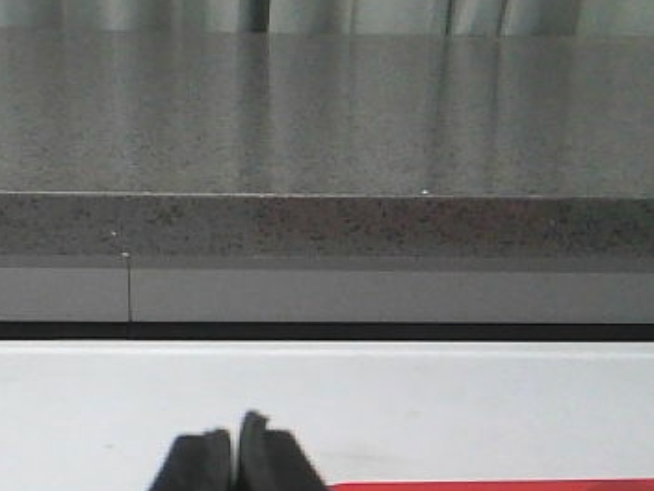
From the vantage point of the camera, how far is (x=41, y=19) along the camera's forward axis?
1.032 meters

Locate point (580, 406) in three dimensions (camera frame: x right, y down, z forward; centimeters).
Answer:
(13.9, 8.9, 52.2)

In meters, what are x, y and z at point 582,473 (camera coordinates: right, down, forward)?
(0.125, 0.112, 0.462)

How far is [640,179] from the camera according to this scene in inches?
23.20

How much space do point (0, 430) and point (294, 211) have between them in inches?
8.11

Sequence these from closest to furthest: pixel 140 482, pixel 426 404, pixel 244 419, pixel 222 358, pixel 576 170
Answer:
1. pixel 140 482
2. pixel 244 419
3. pixel 426 404
4. pixel 222 358
5. pixel 576 170

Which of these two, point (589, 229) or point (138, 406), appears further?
point (589, 229)

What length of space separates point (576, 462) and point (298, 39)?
0.676m

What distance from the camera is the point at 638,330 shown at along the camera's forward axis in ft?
1.989

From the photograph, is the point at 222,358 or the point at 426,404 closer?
the point at 426,404

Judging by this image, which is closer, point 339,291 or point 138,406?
point 138,406

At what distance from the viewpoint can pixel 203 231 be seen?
0.536m

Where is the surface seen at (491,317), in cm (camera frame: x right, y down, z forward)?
(10.3, 4.6, 59.1)

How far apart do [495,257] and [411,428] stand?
0.421ft

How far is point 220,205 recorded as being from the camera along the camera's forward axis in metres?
0.531

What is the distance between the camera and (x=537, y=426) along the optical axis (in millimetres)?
498

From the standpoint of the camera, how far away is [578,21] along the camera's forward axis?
1102 millimetres

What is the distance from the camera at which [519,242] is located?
56.0cm

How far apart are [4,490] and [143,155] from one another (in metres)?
0.256

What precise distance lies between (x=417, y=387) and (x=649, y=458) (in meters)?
0.124

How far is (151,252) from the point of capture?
0.538 m

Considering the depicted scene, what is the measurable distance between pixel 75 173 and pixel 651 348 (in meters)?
0.373

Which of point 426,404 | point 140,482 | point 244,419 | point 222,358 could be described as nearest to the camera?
point 140,482
